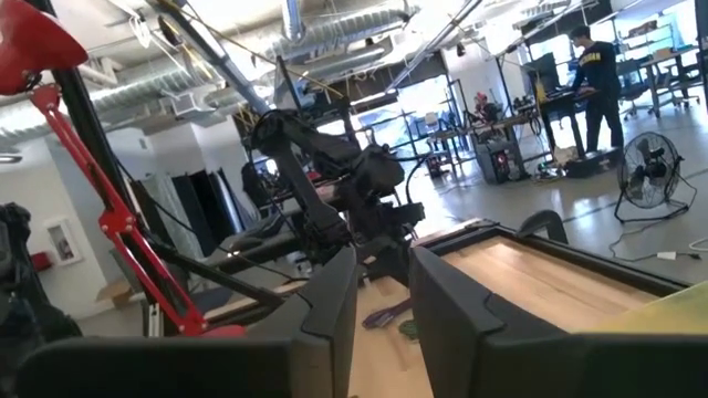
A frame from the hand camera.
Operator: depth of pixel (x=572, y=74)
I need it in m. Reply in plain English.
Robot: About 4.05 m from the camera.
Operator: I'd like the distance from the camera to pixel (x=77, y=250). I need it in m. Reply in plain English.
Robot: It's 4.86 m away.
Operator: Kindly provide the distance between pixel (x=132, y=61) and pixel (x=516, y=231). I need it in m. Reply in plain English.
Robot: Looks like 4.62 m.
Operator: Tell me the distance between the camera and pixel (x=29, y=192). I need it in m. Reply in plain English.
Robot: Roughly 4.71 m.
Operator: Is it pixel (x=132, y=61) or pixel (x=516, y=231) that's farther from the camera? Reply in plain English.
Robot: Probably pixel (x=132, y=61).
Operator: what is distance between pixel (x=383, y=313) and pixel (x=572, y=74)
I need it in m. Reply in plain English.
Robot: 4.55 m or so.
Operator: Is pixel (x=383, y=313) farther from the camera than pixel (x=24, y=166), or is it the other way around? Reply in plain English.
Robot: Pixel (x=24, y=166) is further.
